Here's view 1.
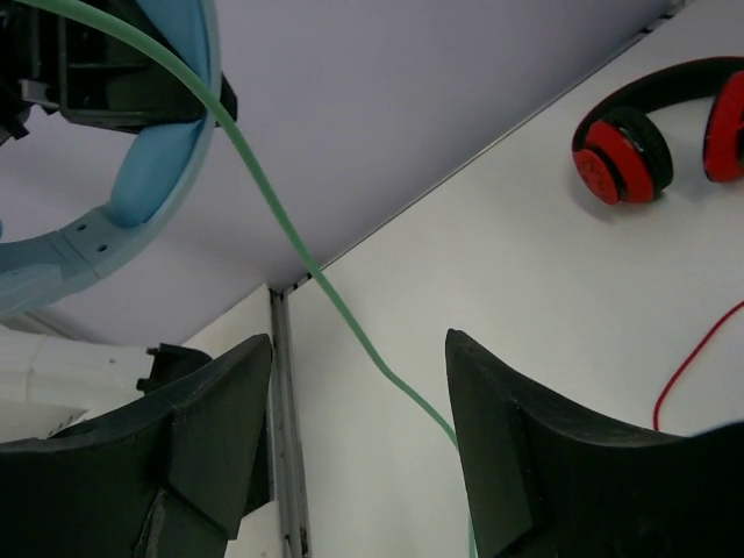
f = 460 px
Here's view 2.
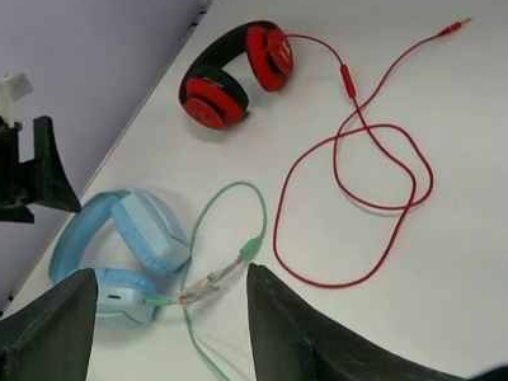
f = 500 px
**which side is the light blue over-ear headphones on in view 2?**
Left.

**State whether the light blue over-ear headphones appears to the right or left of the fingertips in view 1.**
Left.

